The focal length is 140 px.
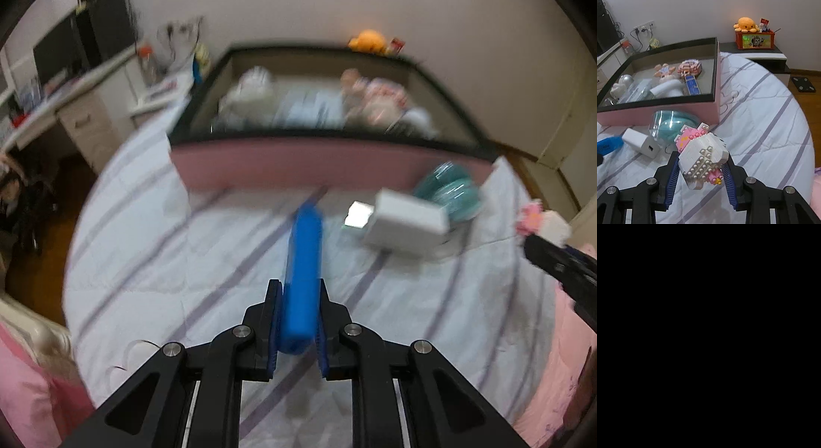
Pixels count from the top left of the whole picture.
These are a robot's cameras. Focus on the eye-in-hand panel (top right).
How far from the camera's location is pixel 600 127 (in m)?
0.247

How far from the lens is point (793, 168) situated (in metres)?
0.140

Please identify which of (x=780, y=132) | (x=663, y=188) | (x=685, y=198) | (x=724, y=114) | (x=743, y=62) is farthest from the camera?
(x=743, y=62)

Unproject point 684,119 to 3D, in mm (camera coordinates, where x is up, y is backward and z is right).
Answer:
(-10, -177, -32)

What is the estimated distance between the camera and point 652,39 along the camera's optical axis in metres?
1.085

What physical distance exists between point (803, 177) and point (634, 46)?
5.298 ft

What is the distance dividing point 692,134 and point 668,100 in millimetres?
87

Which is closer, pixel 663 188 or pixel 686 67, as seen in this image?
pixel 663 188

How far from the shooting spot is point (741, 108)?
0.219m

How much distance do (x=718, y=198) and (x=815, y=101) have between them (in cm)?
144.1

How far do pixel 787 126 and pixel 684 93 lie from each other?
0.191 meters

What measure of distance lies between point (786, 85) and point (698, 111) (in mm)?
1176

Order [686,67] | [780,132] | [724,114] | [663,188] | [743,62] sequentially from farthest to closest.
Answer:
1. [743,62]
2. [686,67]
3. [724,114]
4. [780,132]
5. [663,188]

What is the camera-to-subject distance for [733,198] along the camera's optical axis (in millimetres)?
65

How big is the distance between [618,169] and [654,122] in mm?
107

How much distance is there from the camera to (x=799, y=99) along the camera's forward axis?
1.118 m

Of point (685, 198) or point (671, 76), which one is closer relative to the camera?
point (685, 198)

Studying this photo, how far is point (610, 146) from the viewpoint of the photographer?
17.5 centimetres

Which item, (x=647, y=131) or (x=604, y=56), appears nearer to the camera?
(x=647, y=131)

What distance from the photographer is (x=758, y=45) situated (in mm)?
1014

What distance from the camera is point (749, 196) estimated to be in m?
0.064

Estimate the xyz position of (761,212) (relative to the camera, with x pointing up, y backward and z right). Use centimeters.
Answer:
(-4.6, -4.8, 2.6)

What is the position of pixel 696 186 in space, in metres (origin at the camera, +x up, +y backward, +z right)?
(-0.059, -0.097, -0.009)
